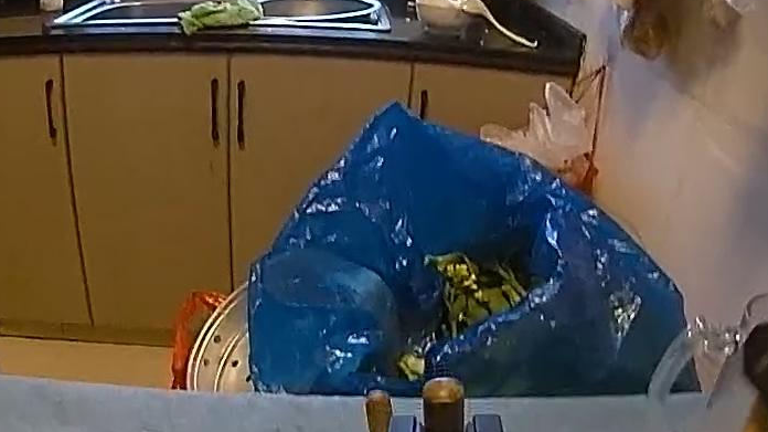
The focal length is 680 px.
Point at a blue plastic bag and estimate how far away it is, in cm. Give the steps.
Location: (348, 294)
Endpoints: (272, 248), (644, 251)
Size in pixels = sqrt((644 - 272)^2 + (251 - 248)^2) = 372 px
Real size ≈ 40.5 cm
Depth = focal length * real size / size in pixels = 680 * 40.5 / 372 = 74.0 cm
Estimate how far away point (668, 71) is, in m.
0.97
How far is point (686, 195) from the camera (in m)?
0.91
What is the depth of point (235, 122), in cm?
131.2
